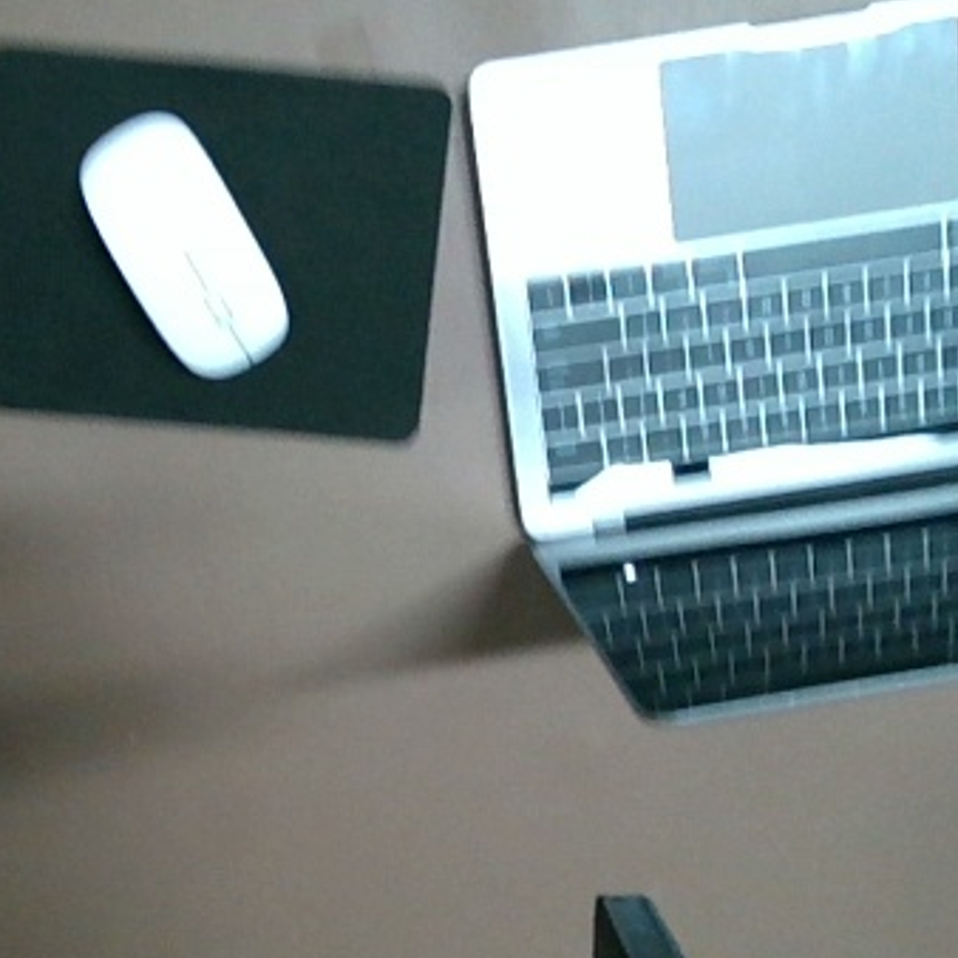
**Estimate the actual length of the mouse.**
11.7 centimeters.

**Before the grasp: does the mouse fit within a 8 centimeters grip aperture?**
Yes.

**How far away does the mouse sit from the point where this was shot?**
47.4 centimeters.

